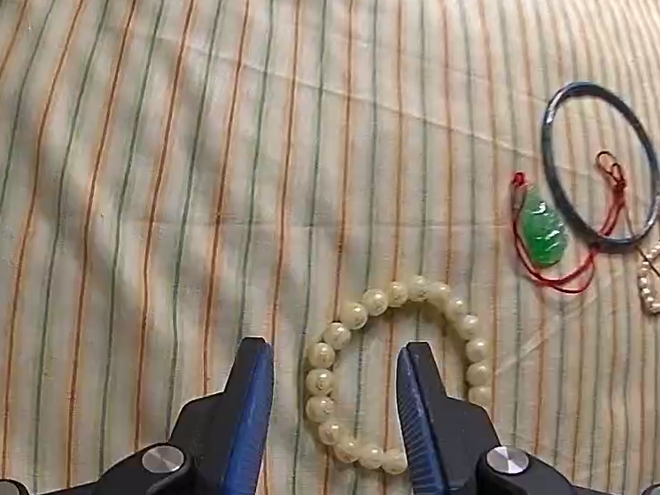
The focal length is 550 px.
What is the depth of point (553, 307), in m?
0.182
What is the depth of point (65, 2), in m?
0.152
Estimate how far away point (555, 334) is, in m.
0.180
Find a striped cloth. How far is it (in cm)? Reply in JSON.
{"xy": [25, 81], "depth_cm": 14.2}
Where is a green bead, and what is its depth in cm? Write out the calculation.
Location: (541, 224)
Opposite edges: (529, 187), (554, 264)
Size in pixels = sqrt((554 - 529)^2 + (264 - 187)^2) = 81 px
Physical size ≈ 2.9 cm
Distance = focal length * physical size / size in pixels = 550 * 2.9 / 81 = 19.7 cm
